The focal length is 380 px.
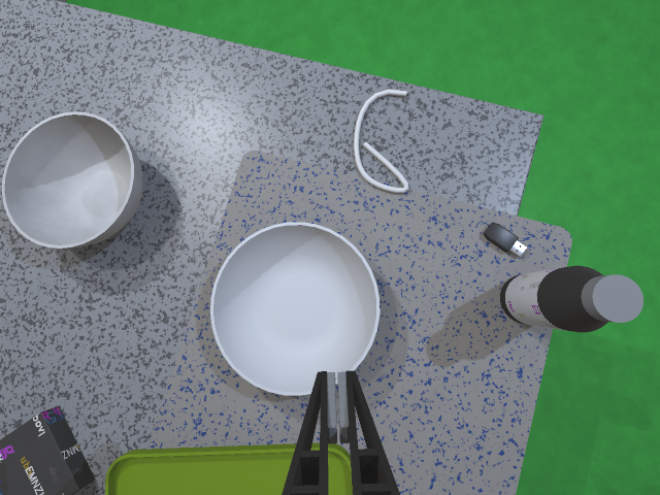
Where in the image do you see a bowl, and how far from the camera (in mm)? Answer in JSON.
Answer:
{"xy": [294, 307], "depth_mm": 398}

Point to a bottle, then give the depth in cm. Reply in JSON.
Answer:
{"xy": [571, 299], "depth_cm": 26.5}

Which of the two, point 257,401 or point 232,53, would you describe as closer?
point 257,401

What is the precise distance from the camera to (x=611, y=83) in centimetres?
127.6

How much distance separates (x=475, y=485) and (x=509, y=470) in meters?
0.035

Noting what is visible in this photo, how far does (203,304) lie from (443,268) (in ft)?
0.838

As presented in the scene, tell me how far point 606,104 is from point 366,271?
1.353 meters

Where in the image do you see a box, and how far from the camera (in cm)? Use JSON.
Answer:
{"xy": [42, 458], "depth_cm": 38.2}

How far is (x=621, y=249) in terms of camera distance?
1.203m

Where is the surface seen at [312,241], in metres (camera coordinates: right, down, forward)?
(-0.017, -0.006, 0.389)

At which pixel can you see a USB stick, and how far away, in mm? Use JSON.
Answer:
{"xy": [503, 239], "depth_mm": 382}

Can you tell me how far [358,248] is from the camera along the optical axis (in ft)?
1.325

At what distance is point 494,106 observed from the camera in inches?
16.19

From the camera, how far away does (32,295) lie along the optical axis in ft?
1.417

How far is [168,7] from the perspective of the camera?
1476mm

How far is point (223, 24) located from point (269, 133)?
128.1cm

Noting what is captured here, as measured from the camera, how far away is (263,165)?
1.399 feet

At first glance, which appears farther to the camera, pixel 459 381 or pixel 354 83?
pixel 354 83

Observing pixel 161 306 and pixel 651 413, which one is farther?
pixel 651 413

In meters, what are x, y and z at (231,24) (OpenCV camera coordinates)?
(-0.369, -0.836, 1.440)

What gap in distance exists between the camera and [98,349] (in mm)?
416
